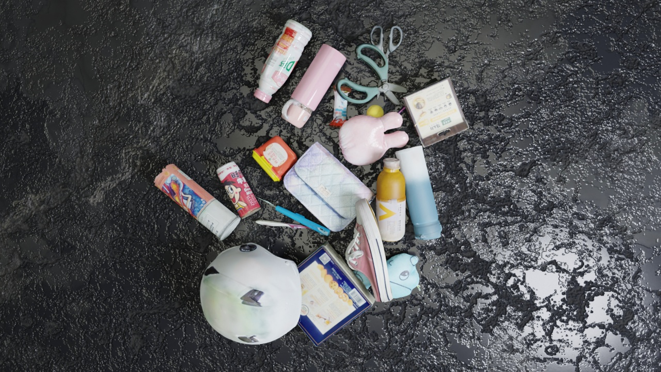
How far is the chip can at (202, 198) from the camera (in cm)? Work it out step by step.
Edge pixels: (161, 171), (232, 231)
Actual size parallel to the image plane ≈ 22.5 cm
Apparent size = √((232 − 161)² + (231 − 171)²) = 93 px
Focal length ≈ 470 px
Distance from the camera = focal length × actual size / apparent size = 470 × 22.5 / 93 = 113.7 cm
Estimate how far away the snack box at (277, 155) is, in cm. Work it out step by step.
Edge pixels: (254, 149), (281, 179)
Actual size parallel to the image plane ≈ 9.7 cm
Apparent size = √((281 − 254)² + (179 − 149)²) = 40 px
Distance from the camera = focal length × actual size / apparent size = 470 × 9.7 / 40 = 114.0 cm
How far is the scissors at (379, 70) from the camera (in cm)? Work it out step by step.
Edge pixels: (336, 90), (406, 90)
Actual size parallel to the image plane ≈ 16.4 cm
Apparent size = 406 − 336 = 70 px
Distance from the camera = focal length × actual size / apparent size = 470 × 16.4 / 70 = 110.1 cm
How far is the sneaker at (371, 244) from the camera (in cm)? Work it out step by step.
Edge pixels: (358, 200), (377, 302)
Actual size parallel to the image plane ≈ 23.0 cm
Apparent size = √((377 − 358)² + (302 − 200)²) = 104 px
Distance from the camera = focal length × actual size / apparent size = 470 × 23.0 / 104 = 103.9 cm
